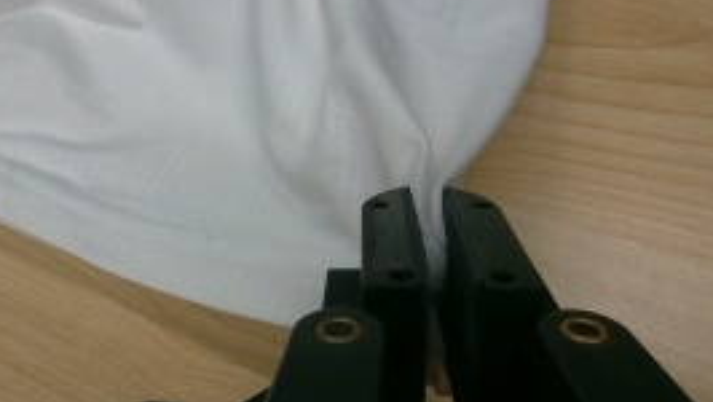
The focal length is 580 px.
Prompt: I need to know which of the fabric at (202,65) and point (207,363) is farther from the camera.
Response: The fabric at (202,65)

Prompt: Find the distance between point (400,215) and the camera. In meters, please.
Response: 0.096 m

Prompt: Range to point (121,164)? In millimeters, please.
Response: 155 mm

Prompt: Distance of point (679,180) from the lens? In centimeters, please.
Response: 15.7 cm

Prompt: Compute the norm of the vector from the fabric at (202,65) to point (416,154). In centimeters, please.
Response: 7.0 cm

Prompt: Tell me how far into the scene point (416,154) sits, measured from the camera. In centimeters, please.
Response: 13.9 cm

